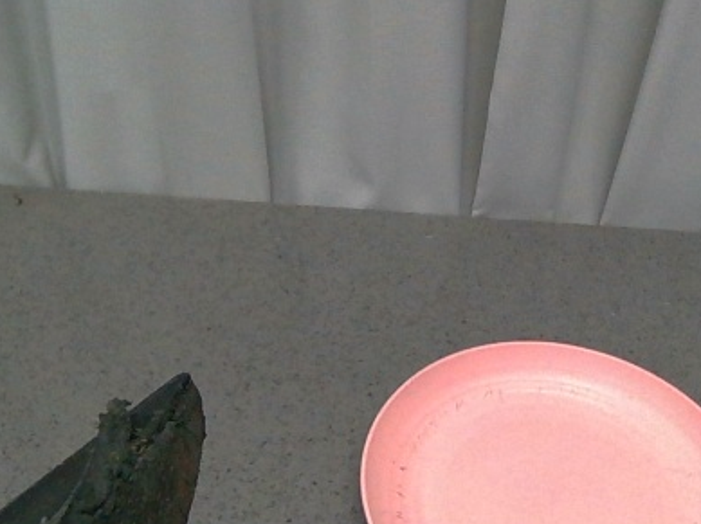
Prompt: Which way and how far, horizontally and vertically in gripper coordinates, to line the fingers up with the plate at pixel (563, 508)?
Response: 0.071 m right / 0.263 m down

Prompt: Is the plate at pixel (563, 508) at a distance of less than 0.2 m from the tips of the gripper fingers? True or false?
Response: false

